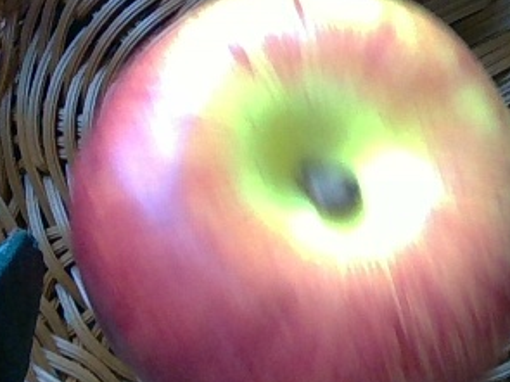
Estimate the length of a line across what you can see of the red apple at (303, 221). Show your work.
True size: about 6.8 cm
Opposite edges: (124, 358), (490, 79)
Apparent size = sqrt((490 - 124)^2 + (358 - 79)^2) = 460 px
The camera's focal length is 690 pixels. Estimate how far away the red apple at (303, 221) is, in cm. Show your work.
Distance = focal length * true size / apparent size = 690 * 6.8 / 460 = 10.2 cm
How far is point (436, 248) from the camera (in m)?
0.091
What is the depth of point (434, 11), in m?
0.173
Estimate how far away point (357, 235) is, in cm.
9.2
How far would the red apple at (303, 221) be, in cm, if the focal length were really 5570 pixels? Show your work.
Distance = focal length * true size / apparent size = 5570 * 6.8 / 460 = 82.3 cm
